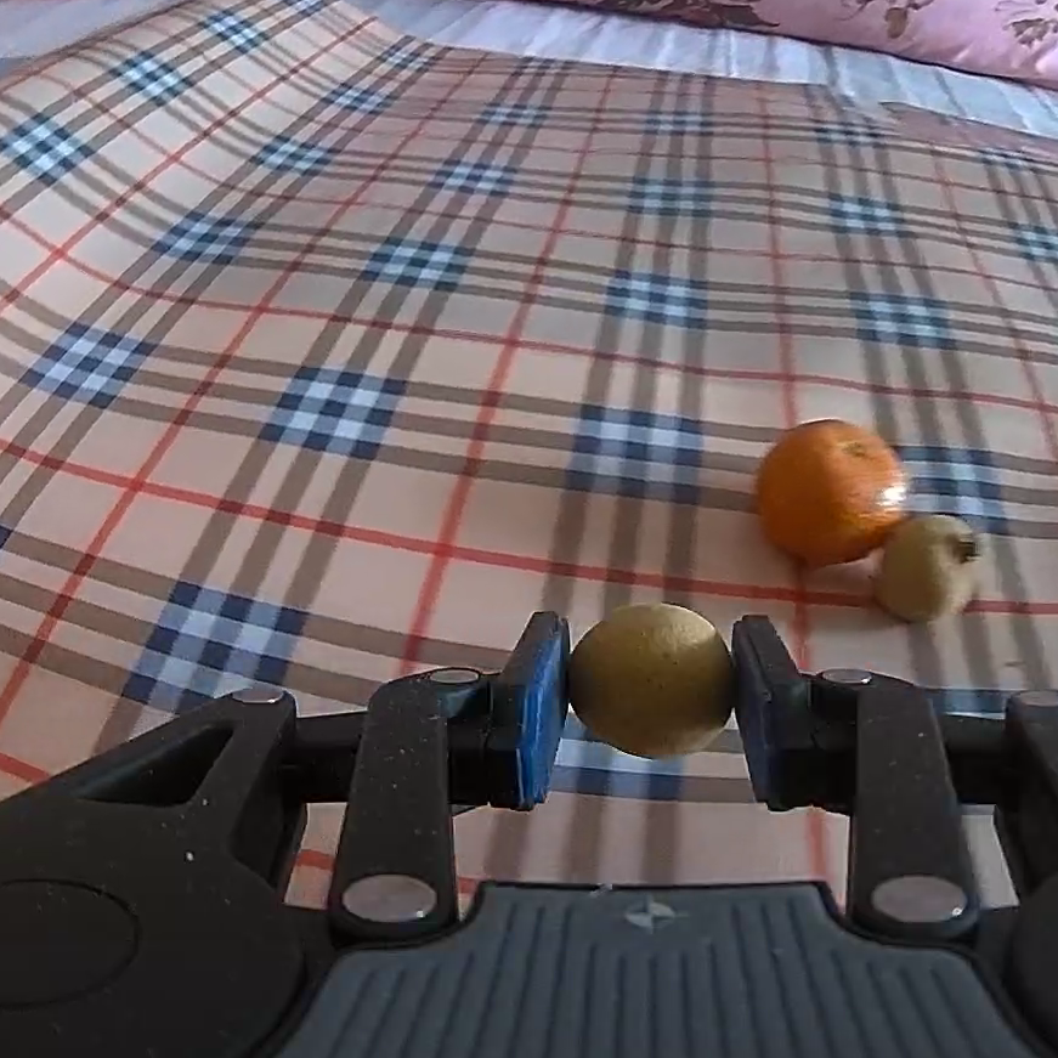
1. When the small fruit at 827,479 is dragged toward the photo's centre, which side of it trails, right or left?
right
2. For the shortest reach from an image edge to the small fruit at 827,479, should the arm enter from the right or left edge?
right
